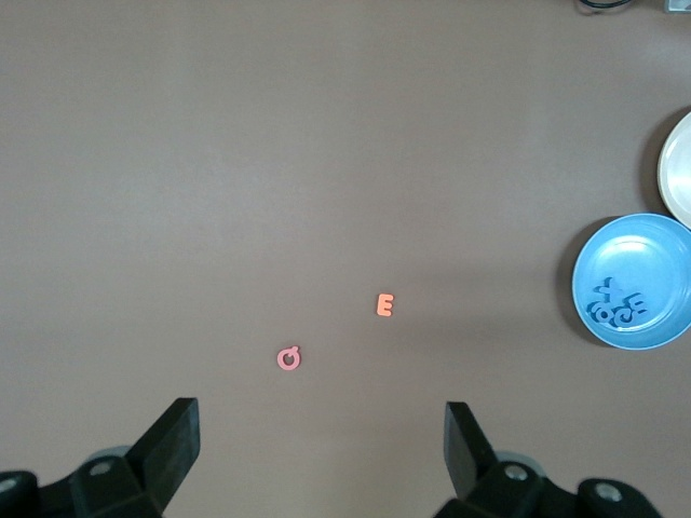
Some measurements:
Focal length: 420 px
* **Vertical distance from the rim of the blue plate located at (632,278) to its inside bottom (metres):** 0.019 m
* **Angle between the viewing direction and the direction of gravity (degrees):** 4°
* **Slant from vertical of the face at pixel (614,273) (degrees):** 89°
